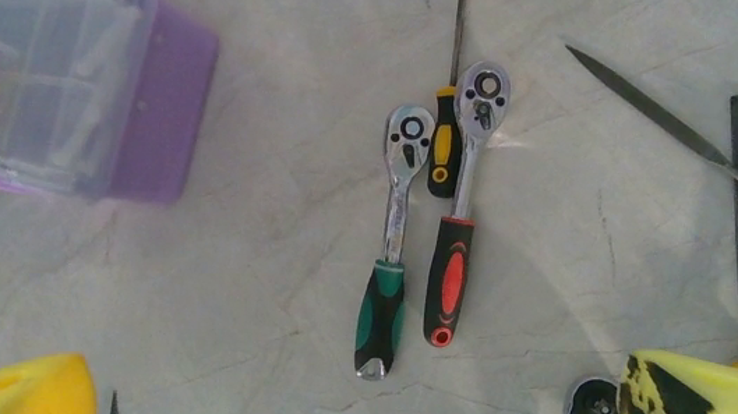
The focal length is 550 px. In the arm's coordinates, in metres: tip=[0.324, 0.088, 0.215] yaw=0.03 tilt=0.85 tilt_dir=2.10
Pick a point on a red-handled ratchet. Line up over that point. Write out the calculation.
Red-handled ratchet: pixel (448, 273)
Spot straight below the gripper: (554, 339)
Error right in the picture ≈ -0.045 m
Error up in the picture ≈ 0.032 m
Picture right, in the arm's axes = (cos(yaw), sin(yaw)) = (cos(0.03), sin(0.03)) = (1.000, 0.030)
Picture up, in the arm's axes = (-sin(yaw), cos(yaw)) = (-0.030, 1.000)
Move = error right · picture right + error up · picture up = -0.045 · (1.000, 0.030) + 0.032 · (-0.030, 1.000) = (-0.046, 0.031) m
Goal = tip + move = (0.324, 0.088) + (-0.046, 0.031) = (0.278, 0.119) m
Length of the move = √((-0.046)² + 0.031²) = 0.055 m
Lined up before the move (within 0.02 m)? 0.055 ≥ 0.02, so no
